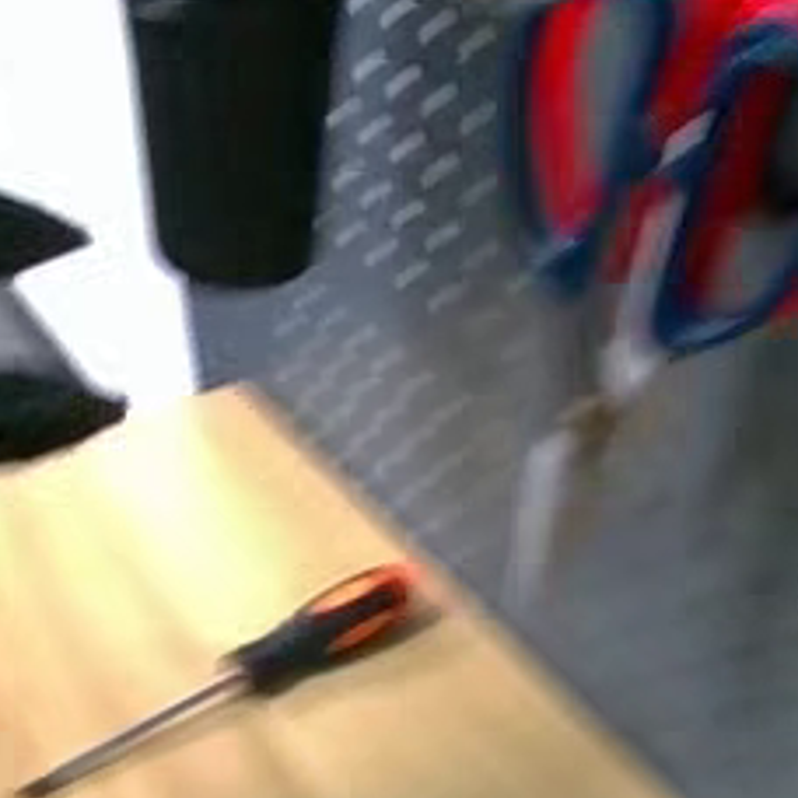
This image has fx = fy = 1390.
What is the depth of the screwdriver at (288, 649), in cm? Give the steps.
Actual size: about 15.5 cm
Edges: (60, 764), (414, 587)
Size in pixels = sqrt((414 - 60)^2 + (764 - 587)^2) = 396 px
Depth = focal length * actual size / size in pixels = 1390 * 15.5 / 396 = 54.4 cm
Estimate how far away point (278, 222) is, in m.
0.443
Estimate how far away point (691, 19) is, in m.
0.285
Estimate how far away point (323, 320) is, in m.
0.621
